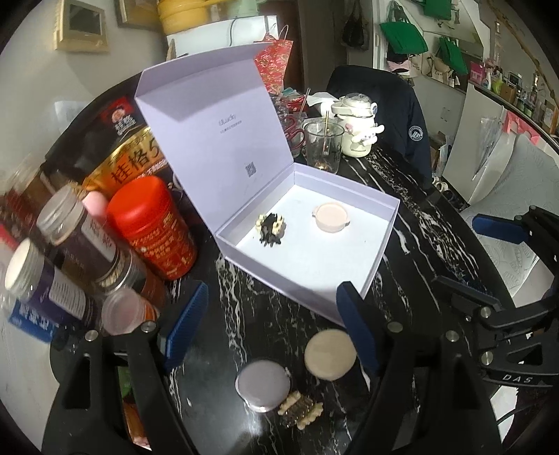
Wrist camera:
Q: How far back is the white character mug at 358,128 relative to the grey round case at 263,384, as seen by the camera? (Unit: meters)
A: 0.289
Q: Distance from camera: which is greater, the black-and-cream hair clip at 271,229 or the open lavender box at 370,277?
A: black-and-cream hair clip
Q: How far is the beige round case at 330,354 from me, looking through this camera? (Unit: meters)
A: 0.178
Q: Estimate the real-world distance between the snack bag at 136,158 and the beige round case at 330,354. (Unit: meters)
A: 0.357
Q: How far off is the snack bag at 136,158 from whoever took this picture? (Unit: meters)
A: 0.265
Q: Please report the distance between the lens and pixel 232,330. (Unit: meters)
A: 0.269
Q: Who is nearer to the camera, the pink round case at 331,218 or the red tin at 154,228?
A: red tin
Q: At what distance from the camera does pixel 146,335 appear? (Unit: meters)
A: 0.065
